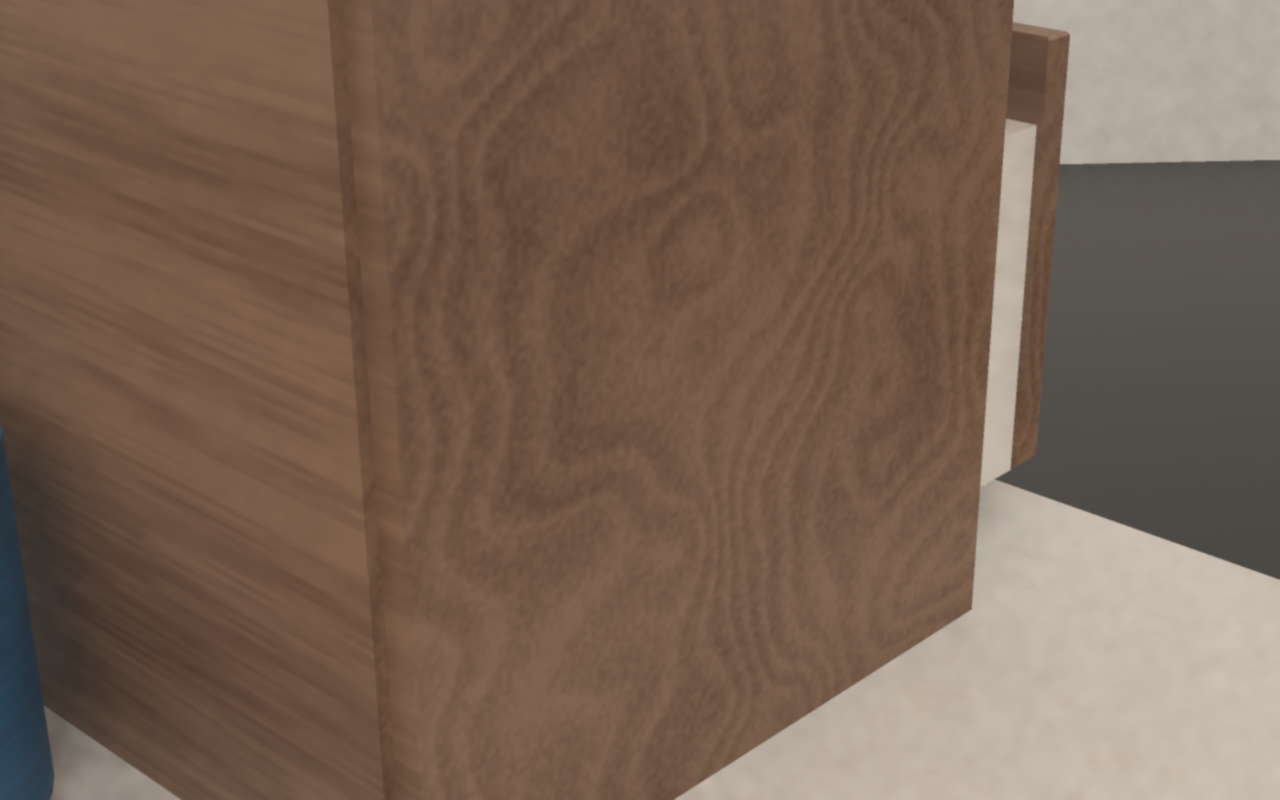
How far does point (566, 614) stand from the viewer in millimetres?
453

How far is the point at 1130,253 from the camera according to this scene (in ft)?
11.714

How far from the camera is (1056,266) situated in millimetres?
3508

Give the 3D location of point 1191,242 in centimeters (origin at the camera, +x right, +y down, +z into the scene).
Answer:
(102.4, -29.2, 362.4)

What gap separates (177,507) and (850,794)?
0.187m

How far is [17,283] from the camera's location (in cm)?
48.5

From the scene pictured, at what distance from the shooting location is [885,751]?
52.5 cm

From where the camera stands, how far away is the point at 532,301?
16.37 inches

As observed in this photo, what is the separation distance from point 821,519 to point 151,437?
17.6cm

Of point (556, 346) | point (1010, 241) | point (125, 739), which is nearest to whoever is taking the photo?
point (556, 346)

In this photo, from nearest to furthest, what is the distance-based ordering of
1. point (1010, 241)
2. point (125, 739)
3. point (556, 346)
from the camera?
1. point (556, 346)
2. point (125, 739)
3. point (1010, 241)

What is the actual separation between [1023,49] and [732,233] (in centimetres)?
17.8

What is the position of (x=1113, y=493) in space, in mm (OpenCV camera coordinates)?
(646, 128, 2665)

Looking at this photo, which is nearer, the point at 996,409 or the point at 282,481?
the point at 282,481

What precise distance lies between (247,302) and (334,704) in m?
0.094

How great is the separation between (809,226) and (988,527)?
0.198 metres

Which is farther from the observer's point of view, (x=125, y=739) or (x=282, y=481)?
(x=125, y=739)

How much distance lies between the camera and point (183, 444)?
0.451 meters

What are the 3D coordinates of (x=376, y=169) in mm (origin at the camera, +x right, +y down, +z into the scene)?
(-51, -44, 376)

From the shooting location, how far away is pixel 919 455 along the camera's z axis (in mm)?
548

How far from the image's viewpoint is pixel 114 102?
1.404ft

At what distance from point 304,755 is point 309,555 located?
0.056 m
